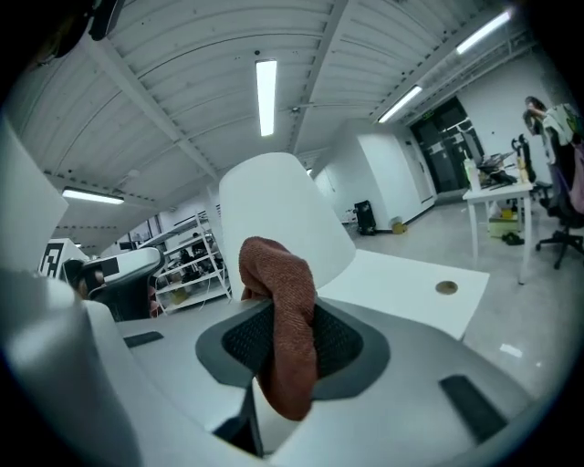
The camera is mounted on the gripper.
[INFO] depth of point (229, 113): 1.6 meters
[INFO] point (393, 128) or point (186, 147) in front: point (186, 147)
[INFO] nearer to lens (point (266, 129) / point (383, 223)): point (266, 129)
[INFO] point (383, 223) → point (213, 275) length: 4.0 meters
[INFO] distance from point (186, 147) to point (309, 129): 2.5 meters
